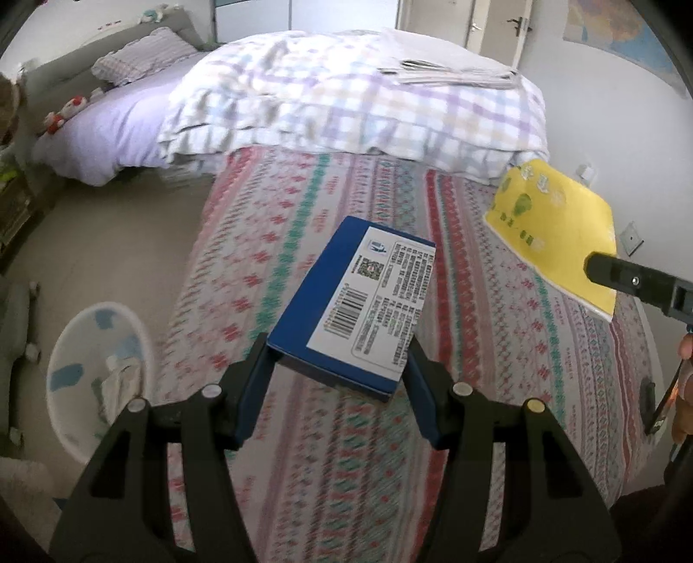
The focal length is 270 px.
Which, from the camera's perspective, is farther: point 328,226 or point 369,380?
point 328,226

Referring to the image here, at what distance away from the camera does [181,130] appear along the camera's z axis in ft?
1.187

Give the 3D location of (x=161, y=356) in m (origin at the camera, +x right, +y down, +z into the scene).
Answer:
(-0.155, 0.074, 0.191)

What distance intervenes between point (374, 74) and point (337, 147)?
0.125 metres

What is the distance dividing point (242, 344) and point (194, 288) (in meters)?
0.080

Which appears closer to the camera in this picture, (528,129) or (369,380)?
(369,380)

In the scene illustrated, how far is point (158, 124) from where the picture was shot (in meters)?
0.443

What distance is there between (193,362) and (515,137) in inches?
18.00

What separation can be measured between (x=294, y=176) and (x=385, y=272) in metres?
0.265

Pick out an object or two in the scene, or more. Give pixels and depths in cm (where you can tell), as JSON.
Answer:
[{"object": "flat blue box", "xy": [360, 303], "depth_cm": 11.7}, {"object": "white waste bin", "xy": [98, 377]}, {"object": "patterned bedspread", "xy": [347, 477], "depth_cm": 14.9}]

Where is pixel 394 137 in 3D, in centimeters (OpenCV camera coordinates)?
(7.6, -17.5, 31.0)

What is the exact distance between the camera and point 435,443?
6.3cm

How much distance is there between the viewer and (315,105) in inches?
12.61

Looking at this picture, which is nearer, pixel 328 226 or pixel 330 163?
pixel 328 226

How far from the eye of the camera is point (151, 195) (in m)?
0.792

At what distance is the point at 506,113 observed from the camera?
27.1cm

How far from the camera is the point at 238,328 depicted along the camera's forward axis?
21.3 centimetres

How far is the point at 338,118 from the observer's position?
318 millimetres
